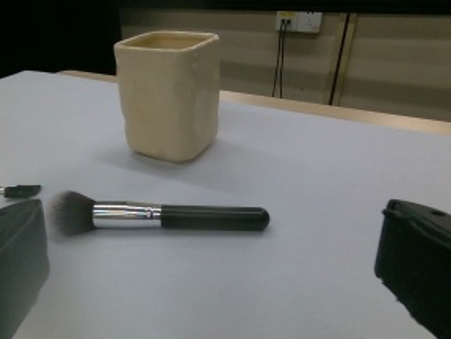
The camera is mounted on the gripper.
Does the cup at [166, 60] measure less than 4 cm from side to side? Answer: No.
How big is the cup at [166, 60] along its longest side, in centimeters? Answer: A ruler laid along the cup at [166, 60] would read about 13.4 cm.
